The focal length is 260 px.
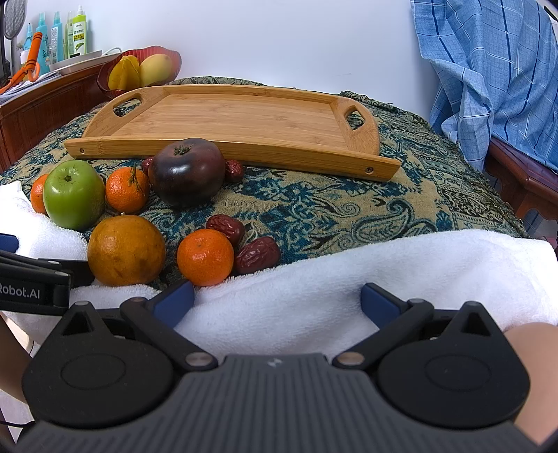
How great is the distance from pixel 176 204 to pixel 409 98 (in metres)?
0.81

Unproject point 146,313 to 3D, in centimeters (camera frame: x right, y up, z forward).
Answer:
(-4.4, -3.1, 7.6)

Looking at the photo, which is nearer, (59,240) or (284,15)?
(59,240)

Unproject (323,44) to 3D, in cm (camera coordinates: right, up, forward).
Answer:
(13.7, 52.3, 62.4)

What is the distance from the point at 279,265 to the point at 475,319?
132mm

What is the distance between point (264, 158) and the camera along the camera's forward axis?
243mm

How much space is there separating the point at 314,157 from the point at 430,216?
13.0cm

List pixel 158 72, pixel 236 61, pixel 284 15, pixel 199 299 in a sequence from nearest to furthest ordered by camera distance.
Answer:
pixel 199 299 → pixel 158 72 → pixel 284 15 → pixel 236 61

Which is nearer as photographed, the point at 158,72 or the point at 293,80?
the point at 158,72

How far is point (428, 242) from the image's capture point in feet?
0.58

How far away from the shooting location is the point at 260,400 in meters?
0.04

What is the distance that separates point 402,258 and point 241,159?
169 millimetres

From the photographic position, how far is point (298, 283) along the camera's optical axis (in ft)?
0.47

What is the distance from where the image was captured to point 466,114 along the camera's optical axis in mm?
462

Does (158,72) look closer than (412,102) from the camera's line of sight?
Yes

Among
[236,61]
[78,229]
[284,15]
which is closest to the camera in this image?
[78,229]

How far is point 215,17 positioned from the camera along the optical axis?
58.3 centimetres

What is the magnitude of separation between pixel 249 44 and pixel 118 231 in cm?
73.6

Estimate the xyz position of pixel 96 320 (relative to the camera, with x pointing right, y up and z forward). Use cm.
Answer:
(-5.8, -3.2, 6.5)

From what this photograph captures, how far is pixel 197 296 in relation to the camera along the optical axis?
151mm

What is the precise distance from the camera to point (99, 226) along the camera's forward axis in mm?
140

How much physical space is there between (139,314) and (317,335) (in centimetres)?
9.4

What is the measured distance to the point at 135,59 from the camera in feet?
1.42
